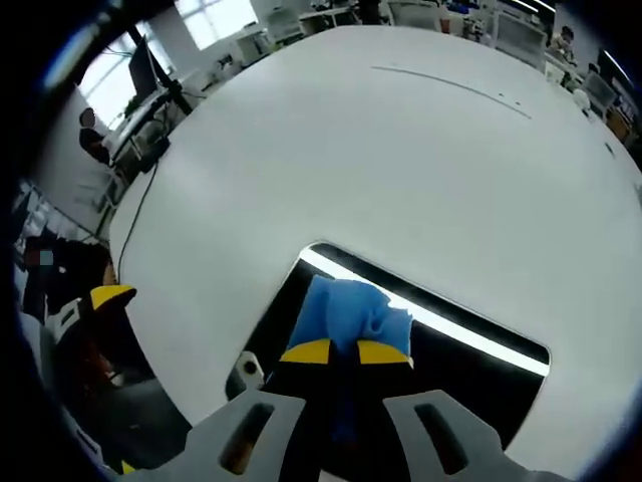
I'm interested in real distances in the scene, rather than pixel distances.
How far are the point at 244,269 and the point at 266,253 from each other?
25mm

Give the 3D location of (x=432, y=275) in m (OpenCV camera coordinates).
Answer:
(0.074, 0.023, 0.141)

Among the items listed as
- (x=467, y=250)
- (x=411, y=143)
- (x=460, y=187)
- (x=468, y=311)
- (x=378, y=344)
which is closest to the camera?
(x=378, y=344)

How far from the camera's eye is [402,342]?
0.332 ft

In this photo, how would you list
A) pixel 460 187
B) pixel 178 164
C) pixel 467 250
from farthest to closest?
pixel 178 164
pixel 460 187
pixel 467 250

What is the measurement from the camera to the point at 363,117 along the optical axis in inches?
8.80

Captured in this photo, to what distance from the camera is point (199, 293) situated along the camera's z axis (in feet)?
0.58

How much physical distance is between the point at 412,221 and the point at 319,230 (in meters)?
0.08

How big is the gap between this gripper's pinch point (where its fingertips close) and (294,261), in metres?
0.07

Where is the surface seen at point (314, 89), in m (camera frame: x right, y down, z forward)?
(-0.028, -0.253, 0.280)

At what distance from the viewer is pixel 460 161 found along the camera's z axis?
173mm

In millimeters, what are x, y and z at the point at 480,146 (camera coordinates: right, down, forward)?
(170, -111, 176)

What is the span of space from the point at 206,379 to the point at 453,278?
0.23m

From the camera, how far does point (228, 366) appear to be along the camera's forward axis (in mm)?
143

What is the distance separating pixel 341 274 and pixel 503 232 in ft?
0.48

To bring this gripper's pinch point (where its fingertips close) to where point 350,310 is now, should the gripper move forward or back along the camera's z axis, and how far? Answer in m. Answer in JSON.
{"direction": "back", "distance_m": 0.019}

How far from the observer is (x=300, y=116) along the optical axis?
25.0 centimetres

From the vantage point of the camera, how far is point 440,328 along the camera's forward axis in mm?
120

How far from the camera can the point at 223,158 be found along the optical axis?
25.2 cm

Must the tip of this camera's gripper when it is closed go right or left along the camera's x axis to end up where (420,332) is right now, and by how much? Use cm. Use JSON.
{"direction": "right", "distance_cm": 4.8}

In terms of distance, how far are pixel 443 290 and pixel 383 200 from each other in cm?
8.8

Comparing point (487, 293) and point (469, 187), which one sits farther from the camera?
point (469, 187)

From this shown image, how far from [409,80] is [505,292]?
13.02 inches

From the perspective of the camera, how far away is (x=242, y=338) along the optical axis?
0.494 feet

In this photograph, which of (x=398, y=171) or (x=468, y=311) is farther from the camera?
(x=398, y=171)

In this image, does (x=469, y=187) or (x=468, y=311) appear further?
(x=469, y=187)

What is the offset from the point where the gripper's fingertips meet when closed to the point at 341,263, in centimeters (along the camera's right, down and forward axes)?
(-0.4, -4.1, 2.5)
